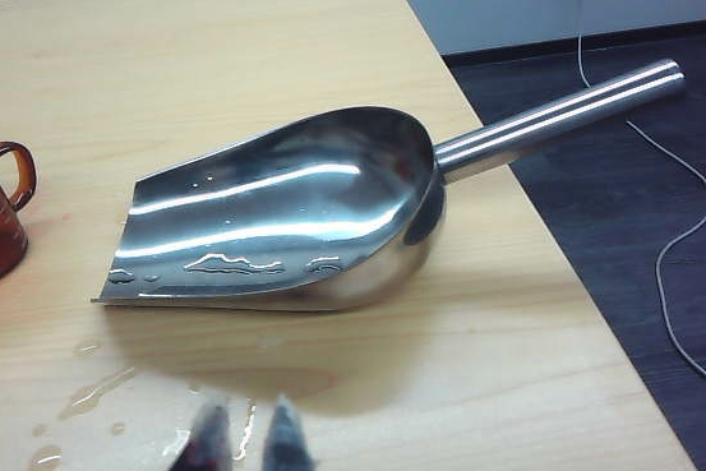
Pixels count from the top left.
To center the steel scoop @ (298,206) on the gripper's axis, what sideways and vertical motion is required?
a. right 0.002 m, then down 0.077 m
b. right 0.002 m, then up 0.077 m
a.
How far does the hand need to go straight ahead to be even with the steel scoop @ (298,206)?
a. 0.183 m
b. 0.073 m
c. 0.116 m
a.
